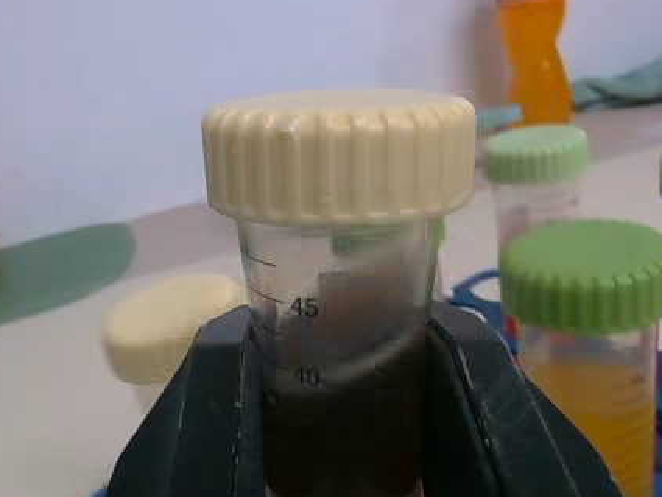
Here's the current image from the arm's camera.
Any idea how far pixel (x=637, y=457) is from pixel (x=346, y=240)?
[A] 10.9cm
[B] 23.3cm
[A]
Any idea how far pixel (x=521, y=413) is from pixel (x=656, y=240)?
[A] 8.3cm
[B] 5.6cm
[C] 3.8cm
[A]
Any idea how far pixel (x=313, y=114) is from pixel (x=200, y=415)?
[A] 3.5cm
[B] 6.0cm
[A]
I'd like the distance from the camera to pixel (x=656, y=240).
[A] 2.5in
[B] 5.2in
[B]
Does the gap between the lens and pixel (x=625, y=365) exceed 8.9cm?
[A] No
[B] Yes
[B]
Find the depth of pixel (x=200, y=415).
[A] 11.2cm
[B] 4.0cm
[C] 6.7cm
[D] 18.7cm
[C]
